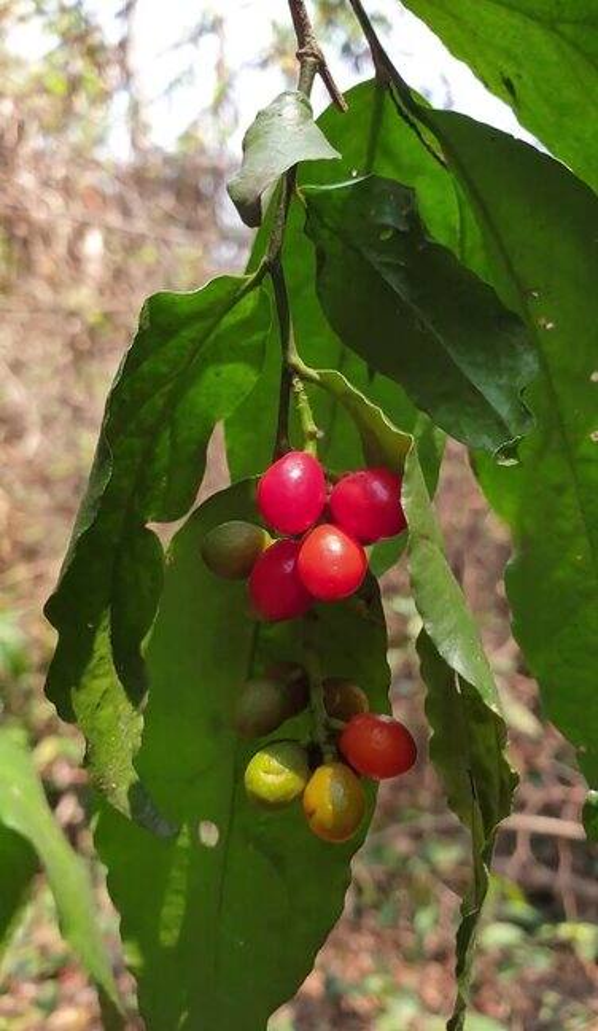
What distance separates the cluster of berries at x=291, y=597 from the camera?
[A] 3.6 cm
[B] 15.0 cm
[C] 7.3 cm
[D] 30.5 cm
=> [D]
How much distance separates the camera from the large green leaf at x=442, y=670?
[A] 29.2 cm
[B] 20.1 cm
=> [A]
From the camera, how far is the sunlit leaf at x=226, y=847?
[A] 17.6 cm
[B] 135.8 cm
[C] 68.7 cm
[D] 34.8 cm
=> [D]
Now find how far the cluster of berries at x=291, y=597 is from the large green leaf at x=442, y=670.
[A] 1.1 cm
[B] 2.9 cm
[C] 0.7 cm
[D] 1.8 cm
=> [B]
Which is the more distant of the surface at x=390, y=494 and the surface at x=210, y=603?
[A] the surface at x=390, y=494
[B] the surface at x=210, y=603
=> [B]
